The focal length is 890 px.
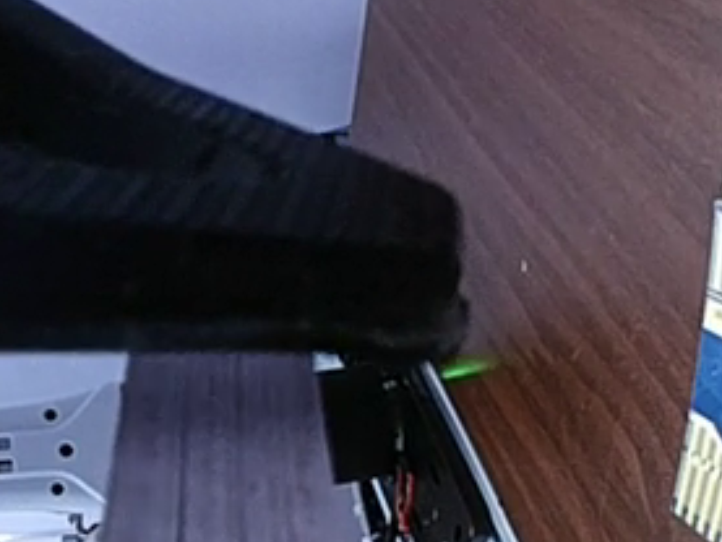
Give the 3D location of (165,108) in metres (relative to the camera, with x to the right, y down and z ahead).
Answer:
(-0.017, -0.014, 0.074)

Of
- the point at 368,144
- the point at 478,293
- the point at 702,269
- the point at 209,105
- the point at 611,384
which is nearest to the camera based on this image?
the point at 209,105

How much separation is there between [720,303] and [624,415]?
8.7cm

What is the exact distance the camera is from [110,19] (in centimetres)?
51.1

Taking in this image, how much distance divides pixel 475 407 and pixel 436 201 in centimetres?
35.0

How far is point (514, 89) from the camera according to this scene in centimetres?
34.9

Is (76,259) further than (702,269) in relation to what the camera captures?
No

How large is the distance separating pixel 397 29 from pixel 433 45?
0.157 ft

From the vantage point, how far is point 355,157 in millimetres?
74

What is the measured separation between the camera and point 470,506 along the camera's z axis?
402 mm

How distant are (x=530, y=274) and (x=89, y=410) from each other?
20.6cm

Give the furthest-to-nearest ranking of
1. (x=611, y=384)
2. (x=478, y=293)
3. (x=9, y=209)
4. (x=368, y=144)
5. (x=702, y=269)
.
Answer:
(x=368, y=144) > (x=478, y=293) > (x=611, y=384) > (x=702, y=269) > (x=9, y=209)

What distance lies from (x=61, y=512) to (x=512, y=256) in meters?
0.230

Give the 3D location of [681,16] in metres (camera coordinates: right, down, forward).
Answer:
(0.098, -0.074, 0.248)

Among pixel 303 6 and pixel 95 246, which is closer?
pixel 95 246

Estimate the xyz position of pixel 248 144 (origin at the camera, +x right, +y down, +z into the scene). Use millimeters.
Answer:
(-9, -10, 72)

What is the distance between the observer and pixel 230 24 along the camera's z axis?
53.1cm

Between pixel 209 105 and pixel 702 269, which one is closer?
pixel 209 105

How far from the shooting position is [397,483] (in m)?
0.471

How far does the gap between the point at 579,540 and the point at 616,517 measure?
0.029 m

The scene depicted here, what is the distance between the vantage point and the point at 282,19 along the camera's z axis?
0.538m

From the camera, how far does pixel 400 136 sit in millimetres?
466

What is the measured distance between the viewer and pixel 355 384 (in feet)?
1.506
